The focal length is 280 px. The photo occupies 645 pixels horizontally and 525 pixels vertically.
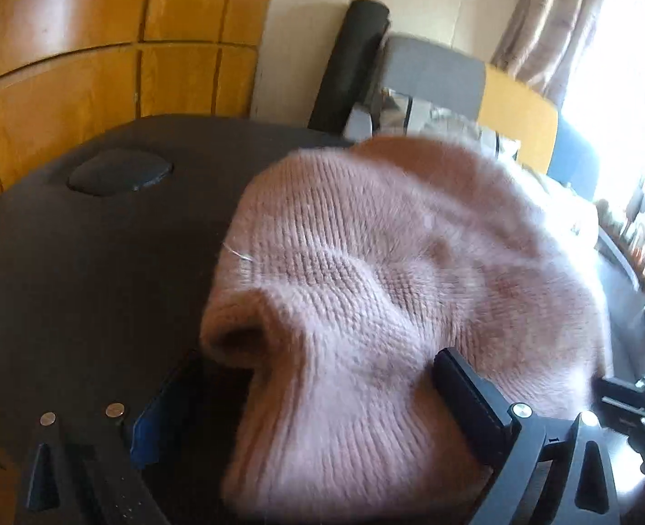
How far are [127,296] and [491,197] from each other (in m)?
0.222

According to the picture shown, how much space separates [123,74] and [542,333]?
2.470 ft

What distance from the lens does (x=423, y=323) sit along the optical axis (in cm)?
9.9

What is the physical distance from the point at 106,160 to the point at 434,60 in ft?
3.442

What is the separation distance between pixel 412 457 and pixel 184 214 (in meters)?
0.204

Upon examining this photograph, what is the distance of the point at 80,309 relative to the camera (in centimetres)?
10.9

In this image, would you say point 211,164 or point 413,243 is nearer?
point 413,243

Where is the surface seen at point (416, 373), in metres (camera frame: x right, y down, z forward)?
(0.032, 0.037, 0.086)

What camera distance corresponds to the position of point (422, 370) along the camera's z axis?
0.290 feet

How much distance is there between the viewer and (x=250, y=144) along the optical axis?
329 millimetres

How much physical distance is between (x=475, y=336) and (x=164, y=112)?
2.729 ft

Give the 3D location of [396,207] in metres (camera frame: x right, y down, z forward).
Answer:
(0.037, -0.027, 0.135)

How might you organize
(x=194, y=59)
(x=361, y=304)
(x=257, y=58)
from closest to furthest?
(x=361, y=304) → (x=194, y=59) → (x=257, y=58)

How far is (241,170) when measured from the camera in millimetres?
266

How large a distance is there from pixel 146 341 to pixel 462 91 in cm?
112.5

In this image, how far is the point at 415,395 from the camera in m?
0.080

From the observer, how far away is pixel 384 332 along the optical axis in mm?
88

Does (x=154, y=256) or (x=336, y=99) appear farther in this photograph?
(x=336, y=99)

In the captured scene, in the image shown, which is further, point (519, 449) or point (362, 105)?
point (362, 105)

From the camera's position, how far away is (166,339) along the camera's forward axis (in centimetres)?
11.4

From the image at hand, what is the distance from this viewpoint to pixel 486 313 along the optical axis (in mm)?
106

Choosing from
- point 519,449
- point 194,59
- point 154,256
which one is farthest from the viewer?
point 194,59

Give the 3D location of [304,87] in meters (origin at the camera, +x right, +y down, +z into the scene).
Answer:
(-0.075, -0.794, 1.099)
